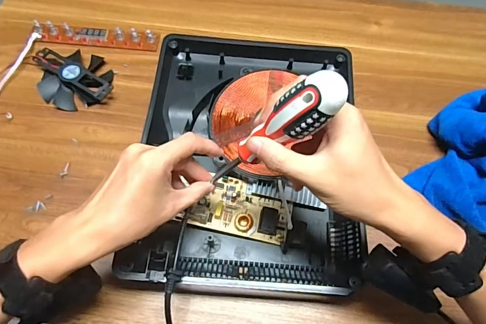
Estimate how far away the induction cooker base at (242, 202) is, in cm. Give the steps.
Endpoints: (240, 40), (240, 294)
Real span ≈ 33.5 cm
Span in the image = 294 - 40 = 254 px
Focal length ≈ 360 px
Distance = focal length · real span / span in the image = 360 · 33.5 / 254 = 47.5 cm
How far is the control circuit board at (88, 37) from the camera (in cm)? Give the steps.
Endpoints: (32, 30), (159, 41)
Real span ≈ 20.6 cm
Span in the image = √((159 - 32)² + (41 - 30)²) = 127 px
Distance = focal length · real span / span in the image = 360 · 20.6 / 127 = 58.4 cm
